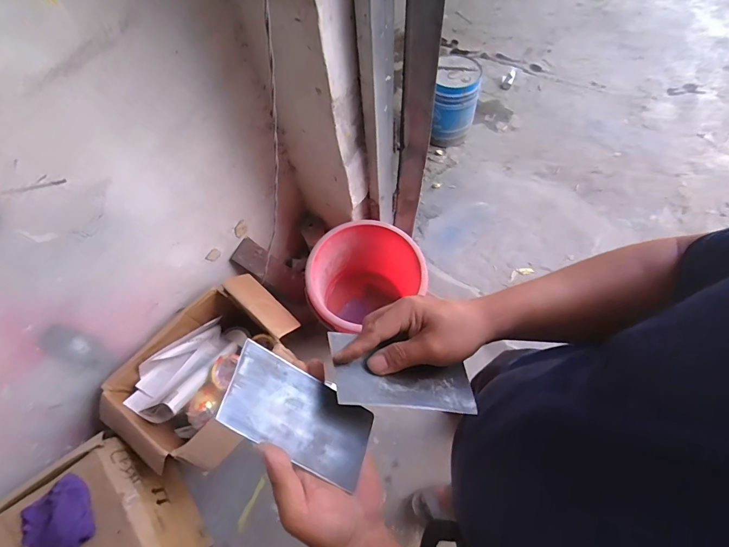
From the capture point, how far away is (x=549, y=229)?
1.728 metres

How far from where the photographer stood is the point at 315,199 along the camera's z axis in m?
1.286

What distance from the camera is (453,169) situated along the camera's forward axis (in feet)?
6.549

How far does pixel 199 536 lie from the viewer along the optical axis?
1.076m

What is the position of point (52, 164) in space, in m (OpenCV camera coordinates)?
(-0.547, -0.192, 0.665)

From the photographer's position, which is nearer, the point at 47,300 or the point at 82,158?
the point at 82,158

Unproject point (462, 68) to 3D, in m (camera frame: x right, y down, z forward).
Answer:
(0.483, -1.012, 1.869)

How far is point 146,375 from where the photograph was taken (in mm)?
1105

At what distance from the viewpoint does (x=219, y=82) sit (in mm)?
847

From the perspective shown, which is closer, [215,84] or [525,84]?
[215,84]

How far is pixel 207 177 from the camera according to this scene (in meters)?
0.967

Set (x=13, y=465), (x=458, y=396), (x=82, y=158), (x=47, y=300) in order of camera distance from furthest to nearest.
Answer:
1. (x=13, y=465)
2. (x=47, y=300)
3. (x=82, y=158)
4. (x=458, y=396)

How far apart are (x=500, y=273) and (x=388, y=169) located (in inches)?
27.22

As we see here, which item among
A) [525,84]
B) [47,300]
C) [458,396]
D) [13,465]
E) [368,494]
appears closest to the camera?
[368,494]

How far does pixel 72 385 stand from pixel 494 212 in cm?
168.1

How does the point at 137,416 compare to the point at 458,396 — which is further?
the point at 137,416

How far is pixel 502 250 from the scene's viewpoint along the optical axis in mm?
1545

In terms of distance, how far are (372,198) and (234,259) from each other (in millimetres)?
484

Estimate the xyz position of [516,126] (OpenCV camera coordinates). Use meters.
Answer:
(0.873, -0.848, 2.183)

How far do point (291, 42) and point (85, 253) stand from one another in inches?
24.26

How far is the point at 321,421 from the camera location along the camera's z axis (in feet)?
1.079

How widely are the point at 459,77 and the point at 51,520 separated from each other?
2.149 metres

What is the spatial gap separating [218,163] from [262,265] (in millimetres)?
406
